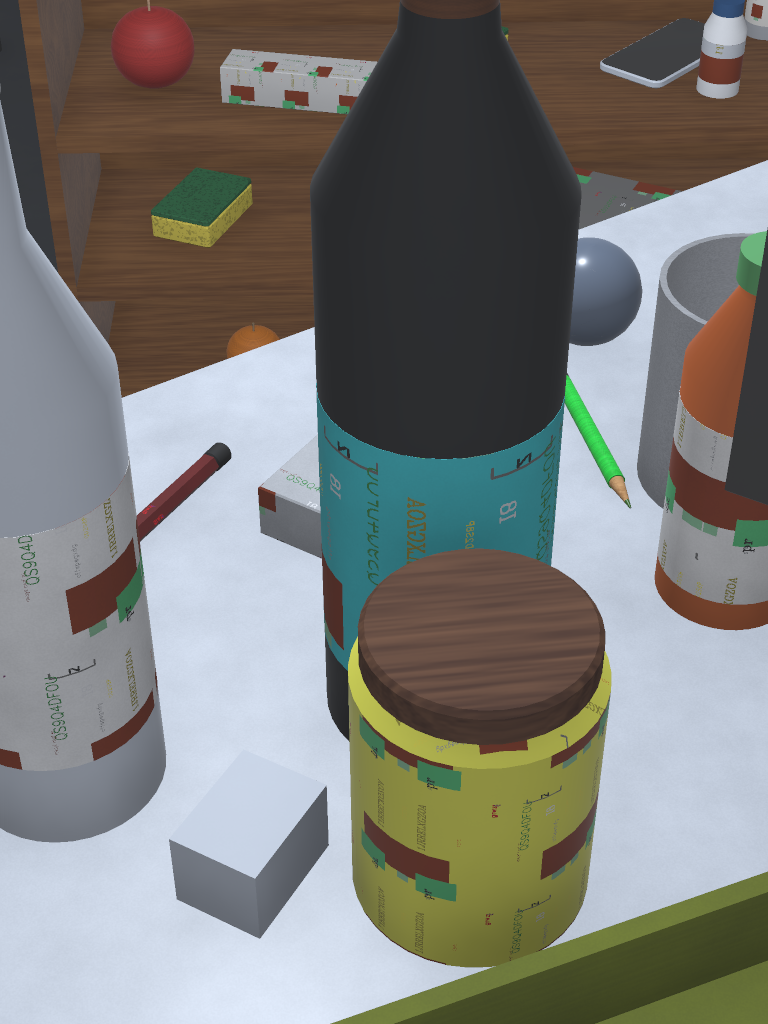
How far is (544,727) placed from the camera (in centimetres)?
50.5

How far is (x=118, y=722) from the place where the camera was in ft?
1.96

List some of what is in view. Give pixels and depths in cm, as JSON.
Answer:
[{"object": "ball", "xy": [603, 292], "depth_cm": 84.2}, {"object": "pen", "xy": [595, 442], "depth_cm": 80.1}]

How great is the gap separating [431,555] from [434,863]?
0.10 metres

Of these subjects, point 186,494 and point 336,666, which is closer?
point 336,666

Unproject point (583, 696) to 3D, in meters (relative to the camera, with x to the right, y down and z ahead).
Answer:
(0.062, 0.057, 0.511)

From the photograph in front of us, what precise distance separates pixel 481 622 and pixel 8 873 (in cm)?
21.3

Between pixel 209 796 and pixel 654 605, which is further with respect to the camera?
pixel 654 605

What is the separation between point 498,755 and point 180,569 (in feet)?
0.89

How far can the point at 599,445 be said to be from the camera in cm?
79.8

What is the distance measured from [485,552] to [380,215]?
0.12m

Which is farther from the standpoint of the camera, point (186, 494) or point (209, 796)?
point (186, 494)

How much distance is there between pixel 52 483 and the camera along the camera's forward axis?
0.52m

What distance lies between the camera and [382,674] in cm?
51.0

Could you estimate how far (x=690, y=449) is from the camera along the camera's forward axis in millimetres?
668

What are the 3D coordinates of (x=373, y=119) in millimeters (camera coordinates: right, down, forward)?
(-3, -120, 503)

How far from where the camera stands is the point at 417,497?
56.0 cm

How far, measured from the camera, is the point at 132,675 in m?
0.59
